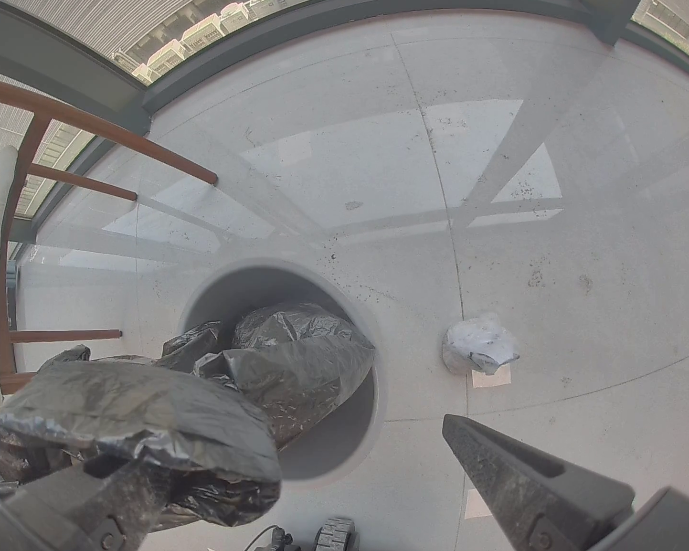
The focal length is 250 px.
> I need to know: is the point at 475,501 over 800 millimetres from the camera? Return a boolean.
False
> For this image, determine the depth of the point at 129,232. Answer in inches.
22.6 inches
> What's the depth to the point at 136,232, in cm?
56.5 centimetres
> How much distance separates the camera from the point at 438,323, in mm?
397 millimetres
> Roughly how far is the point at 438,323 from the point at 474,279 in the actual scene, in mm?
96 millimetres
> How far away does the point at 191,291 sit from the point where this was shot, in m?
0.504 metres
